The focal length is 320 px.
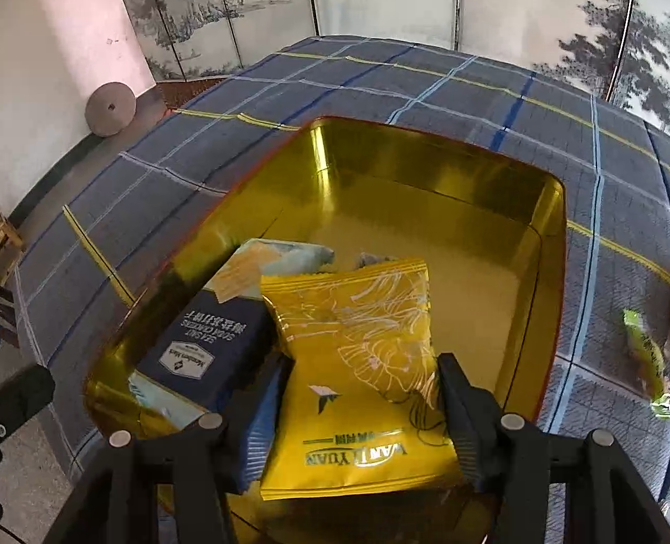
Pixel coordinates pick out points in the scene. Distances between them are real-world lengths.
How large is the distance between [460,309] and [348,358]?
9.1 cm

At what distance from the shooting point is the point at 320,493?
84 millimetres

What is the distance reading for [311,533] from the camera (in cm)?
11.2

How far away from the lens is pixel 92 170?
5.946 feet

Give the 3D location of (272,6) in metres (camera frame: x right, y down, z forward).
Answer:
(-0.262, -1.021, 0.914)

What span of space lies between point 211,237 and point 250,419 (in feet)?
0.394

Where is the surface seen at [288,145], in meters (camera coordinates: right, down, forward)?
(-0.031, -0.083, 0.199)

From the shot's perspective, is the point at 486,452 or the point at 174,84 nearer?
the point at 486,452

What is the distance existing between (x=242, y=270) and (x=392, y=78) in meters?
0.335

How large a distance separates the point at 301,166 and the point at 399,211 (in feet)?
0.250

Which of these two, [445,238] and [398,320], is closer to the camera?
[398,320]

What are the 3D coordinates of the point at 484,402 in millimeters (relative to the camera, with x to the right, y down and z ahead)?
(43, 38, 80)

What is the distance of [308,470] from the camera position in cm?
8.7

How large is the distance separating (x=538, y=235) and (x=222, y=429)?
0.689 feet

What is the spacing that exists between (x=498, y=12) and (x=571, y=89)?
21.06 inches

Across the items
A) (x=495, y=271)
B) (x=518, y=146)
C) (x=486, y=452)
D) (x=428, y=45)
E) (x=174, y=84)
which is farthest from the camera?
(x=174, y=84)

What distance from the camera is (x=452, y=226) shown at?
7.94 inches

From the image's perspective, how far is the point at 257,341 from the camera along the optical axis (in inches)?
5.29

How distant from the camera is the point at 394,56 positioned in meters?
0.415

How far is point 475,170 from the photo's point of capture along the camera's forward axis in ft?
0.606

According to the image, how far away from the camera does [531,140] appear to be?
0.254 meters

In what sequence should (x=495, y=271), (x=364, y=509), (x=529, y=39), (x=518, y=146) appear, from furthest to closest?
(x=529, y=39) > (x=518, y=146) > (x=495, y=271) > (x=364, y=509)

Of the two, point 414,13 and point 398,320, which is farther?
point 414,13
